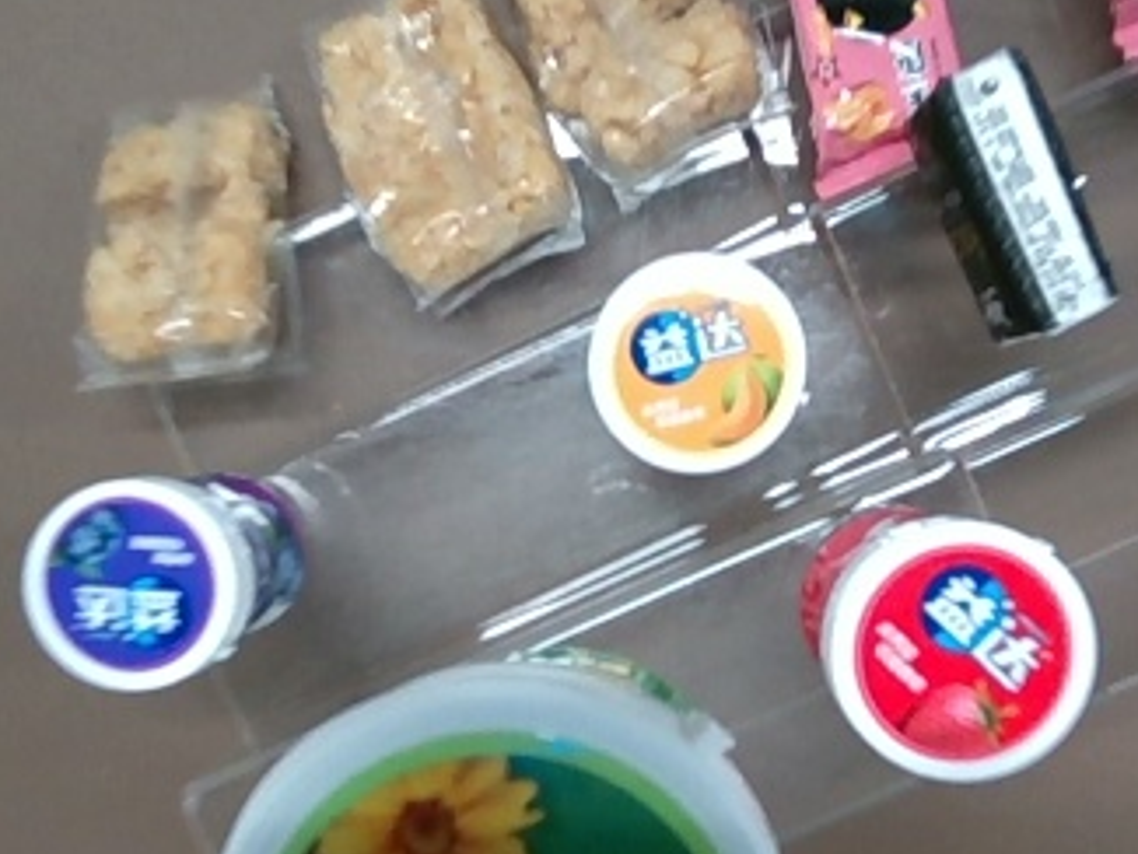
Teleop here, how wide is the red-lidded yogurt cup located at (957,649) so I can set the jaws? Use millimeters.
Around 58mm, I'd say.
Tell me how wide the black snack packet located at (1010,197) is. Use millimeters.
I'd estimate 38mm.
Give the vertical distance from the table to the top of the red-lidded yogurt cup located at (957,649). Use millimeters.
Its top is 233mm up.
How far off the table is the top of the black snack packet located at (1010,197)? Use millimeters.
It reaches 144mm.
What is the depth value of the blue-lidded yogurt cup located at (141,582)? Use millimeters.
The blue-lidded yogurt cup located at (141,582) sits about 342mm away.
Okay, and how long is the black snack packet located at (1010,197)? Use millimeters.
Probably 72mm.
